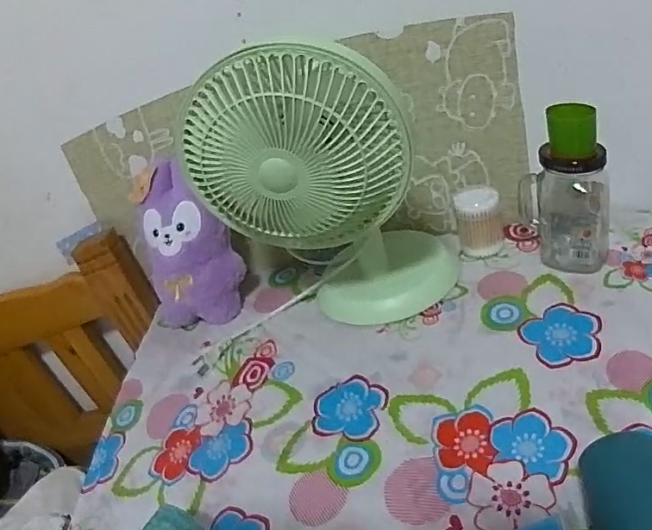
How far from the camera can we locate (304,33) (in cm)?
59.1

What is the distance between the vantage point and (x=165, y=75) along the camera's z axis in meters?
0.63

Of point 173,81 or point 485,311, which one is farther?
point 173,81

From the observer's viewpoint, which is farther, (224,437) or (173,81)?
(173,81)

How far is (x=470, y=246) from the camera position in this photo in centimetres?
63.7

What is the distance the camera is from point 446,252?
62.8 cm

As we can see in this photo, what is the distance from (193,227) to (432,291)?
0.984 ft

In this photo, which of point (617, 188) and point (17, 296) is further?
point (17, 296)

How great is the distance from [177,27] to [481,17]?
1.156 feet

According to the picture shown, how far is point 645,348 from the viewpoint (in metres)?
0.43

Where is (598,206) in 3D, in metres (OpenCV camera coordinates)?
(0.280, -0.075, 0.508)

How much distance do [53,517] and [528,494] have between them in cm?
68.3

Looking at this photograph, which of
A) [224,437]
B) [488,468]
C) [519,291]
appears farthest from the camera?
[519,291]

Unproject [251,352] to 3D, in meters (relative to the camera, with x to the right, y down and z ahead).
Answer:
(-0.088, 0.099, 0.616)

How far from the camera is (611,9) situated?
0.52 meters

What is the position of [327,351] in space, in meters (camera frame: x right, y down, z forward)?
(0.001, 0.093, 0.574)

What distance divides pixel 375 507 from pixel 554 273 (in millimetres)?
340

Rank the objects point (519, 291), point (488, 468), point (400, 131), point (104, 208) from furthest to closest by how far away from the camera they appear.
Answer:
point (104, 208)
point (519, 291)
point (400, 131)
point (488, 468)

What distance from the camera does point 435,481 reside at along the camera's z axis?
0.39 metres

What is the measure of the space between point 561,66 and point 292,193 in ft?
1.20

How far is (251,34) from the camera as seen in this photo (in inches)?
23.49

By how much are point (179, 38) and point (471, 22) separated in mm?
339

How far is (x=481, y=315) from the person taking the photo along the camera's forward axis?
541 mm
